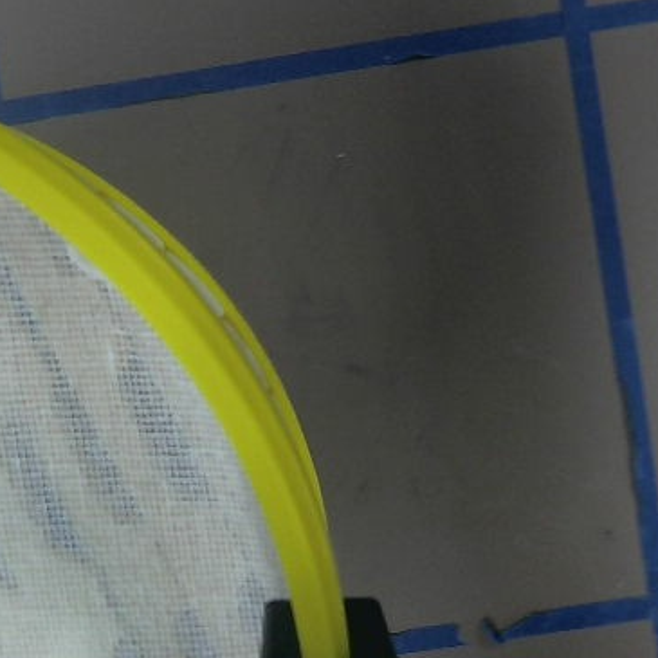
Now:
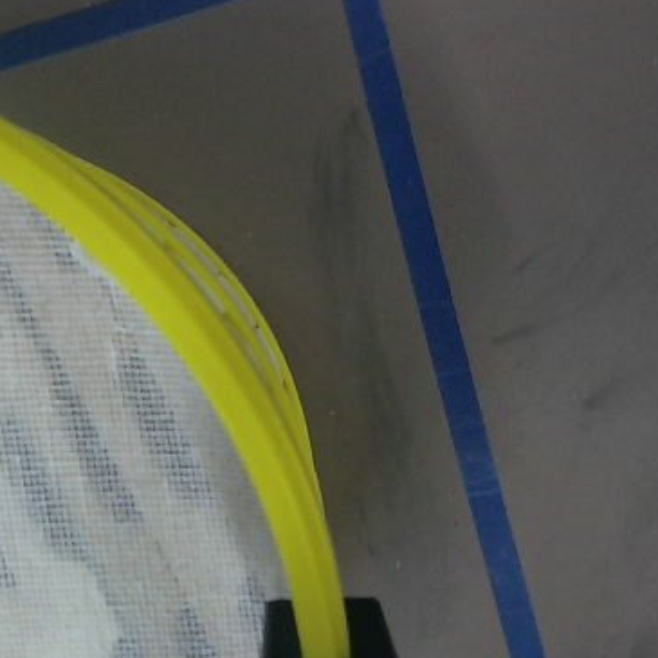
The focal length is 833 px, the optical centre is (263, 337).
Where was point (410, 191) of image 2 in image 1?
hidden
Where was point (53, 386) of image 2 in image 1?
moved
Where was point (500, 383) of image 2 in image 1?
hidden
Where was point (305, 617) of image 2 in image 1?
moved
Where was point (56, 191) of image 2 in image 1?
moved
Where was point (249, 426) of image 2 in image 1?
moved
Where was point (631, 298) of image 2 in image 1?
hidden
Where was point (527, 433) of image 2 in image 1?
hidden
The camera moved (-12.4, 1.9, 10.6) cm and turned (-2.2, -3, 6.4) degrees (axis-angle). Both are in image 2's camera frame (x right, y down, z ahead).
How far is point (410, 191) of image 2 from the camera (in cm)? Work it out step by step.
In image 1: hidden, so can't triangulate
Estimated depth ≈ 23.8 cm
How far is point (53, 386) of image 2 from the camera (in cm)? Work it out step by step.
In image 1: it moved, so can't triangulate
Estimated depth ≈ 16.0 cm
